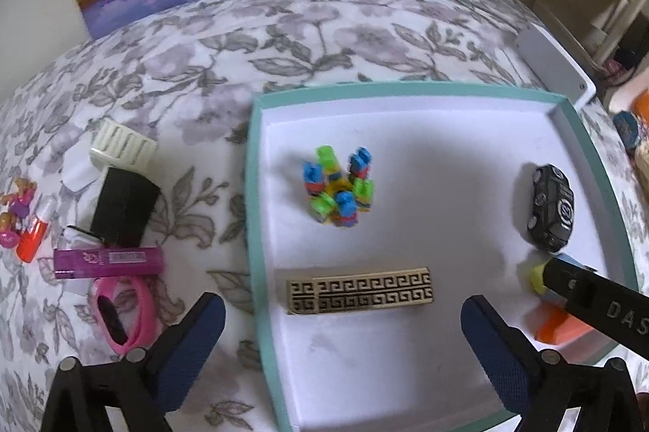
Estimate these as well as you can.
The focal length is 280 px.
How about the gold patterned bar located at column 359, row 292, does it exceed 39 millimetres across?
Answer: no
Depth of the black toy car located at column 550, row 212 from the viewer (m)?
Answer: 0.157
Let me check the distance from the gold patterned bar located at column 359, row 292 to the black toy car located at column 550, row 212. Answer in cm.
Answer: 14.2
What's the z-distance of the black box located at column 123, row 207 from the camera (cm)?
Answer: 14.8
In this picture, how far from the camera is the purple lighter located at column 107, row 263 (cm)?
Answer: 12.8
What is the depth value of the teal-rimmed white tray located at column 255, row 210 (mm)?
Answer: 151
